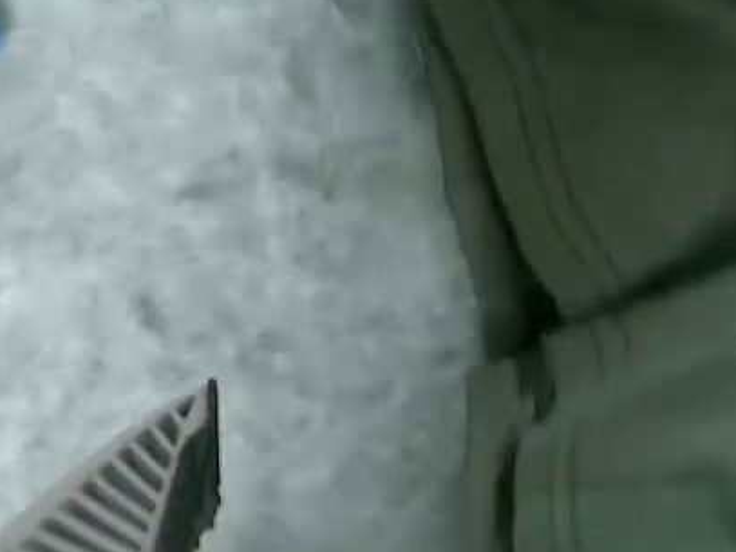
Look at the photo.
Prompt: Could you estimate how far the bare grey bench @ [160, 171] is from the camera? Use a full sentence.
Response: From the look of it, the bare grey bench @ [160, 171] is 199mm from the camera.

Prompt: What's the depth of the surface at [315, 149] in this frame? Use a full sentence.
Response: The range from the camera to the surface at [315, 149] is 204mm.

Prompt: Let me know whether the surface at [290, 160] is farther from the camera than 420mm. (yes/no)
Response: no

